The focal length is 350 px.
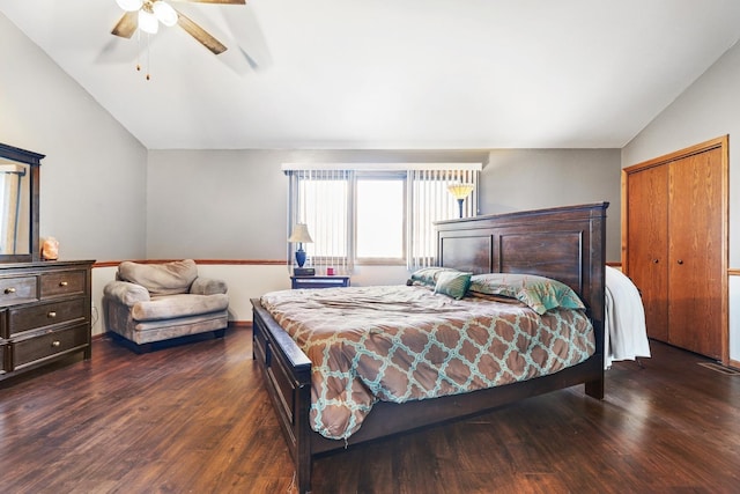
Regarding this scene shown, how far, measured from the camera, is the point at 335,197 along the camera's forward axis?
4578 mm

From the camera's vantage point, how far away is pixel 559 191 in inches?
180

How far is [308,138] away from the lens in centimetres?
444

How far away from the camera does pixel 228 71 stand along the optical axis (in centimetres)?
348

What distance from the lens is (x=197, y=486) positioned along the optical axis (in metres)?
1.50

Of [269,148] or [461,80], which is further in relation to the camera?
[269,148]

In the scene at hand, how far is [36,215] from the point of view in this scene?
9.97 feet

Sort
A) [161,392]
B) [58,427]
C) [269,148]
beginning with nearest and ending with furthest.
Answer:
[58,427] < [161,392] < [269,148]

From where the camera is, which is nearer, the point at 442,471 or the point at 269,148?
the point at 442,471

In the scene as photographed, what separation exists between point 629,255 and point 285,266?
4311 mm

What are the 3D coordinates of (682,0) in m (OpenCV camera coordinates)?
(2.46, -1.94, 2.77)

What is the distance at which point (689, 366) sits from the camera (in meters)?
3.09

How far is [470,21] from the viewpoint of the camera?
2.91 m

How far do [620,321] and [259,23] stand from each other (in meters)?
3.70

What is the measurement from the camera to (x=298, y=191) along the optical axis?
459 centimetres

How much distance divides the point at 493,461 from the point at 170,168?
15.9 feet

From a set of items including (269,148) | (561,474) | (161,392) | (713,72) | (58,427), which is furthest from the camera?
(269,148)

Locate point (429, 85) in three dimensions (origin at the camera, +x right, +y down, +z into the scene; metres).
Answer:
(0.61, -1.66, 3.60)

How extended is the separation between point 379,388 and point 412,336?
11.3 inches

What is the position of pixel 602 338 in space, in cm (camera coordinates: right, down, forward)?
(153, 60, 231)

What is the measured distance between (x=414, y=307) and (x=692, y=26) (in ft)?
11.1

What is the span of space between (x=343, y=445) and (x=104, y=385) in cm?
212

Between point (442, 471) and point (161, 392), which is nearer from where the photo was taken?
point (442, 471)
